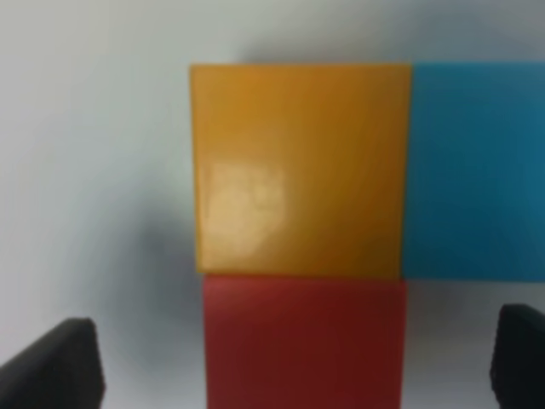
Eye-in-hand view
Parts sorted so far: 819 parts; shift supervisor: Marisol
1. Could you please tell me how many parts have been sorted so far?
819 parts
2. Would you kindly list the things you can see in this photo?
Orange, blue and red blocks; two dark gripper tips
3. Identify whether the end effector should move up or down in the wrist image to point at the matte orange cube near [298, 170].
up
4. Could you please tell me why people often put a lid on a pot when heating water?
A lid keeps heat and steam in, so the water boils sooner and less energy is used.
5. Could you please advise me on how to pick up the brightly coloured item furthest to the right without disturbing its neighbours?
Please slide it gently to the right first, away from the item it touches, and then grip it lightly by its sides.
6. Which direction and how far sideways to align the fingertips with the matte orange cube near [298, 170]? Give it in inches. Positive means right.
0.1
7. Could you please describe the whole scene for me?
Three square-faced blocks sit together on a pale, greyish surface, with an orange one in the middle, a blue one to its right and a red one below it. The blue and red blocks are cut off by the edges of the photo. Dark, blurry gripper tips show at the lower left and lower right.
